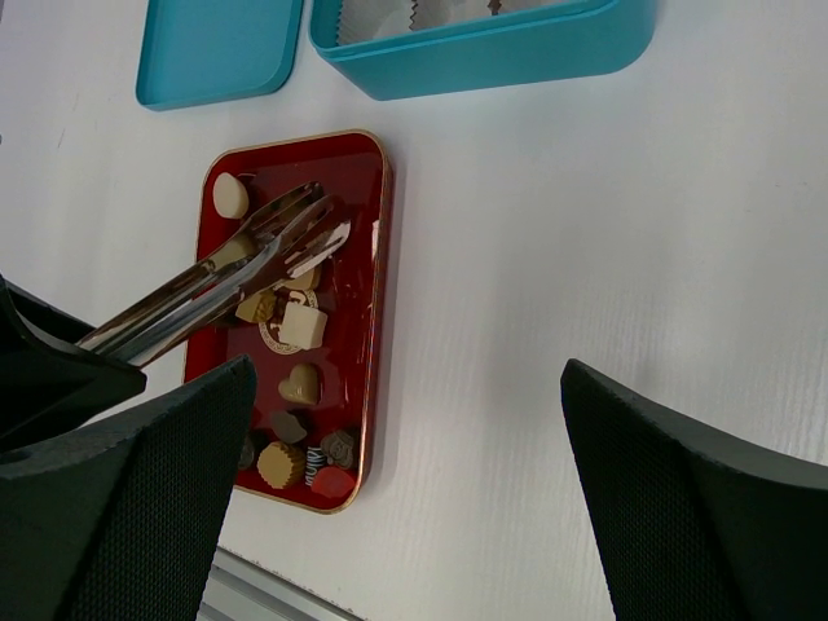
(1) Relative to my fingertips, how far to the side is the tray at pixel x=351, y=194 (inches)? Tell me briefly.
Solution: Roughly 1.6 inches left.
(2) Ignoring left-right and up-down, how far ahead of the fingers along the gripper's axis is the tray at pixel x=351, y=194 (inches)? Tell me briefly.
Solution: About 7.6 inches.
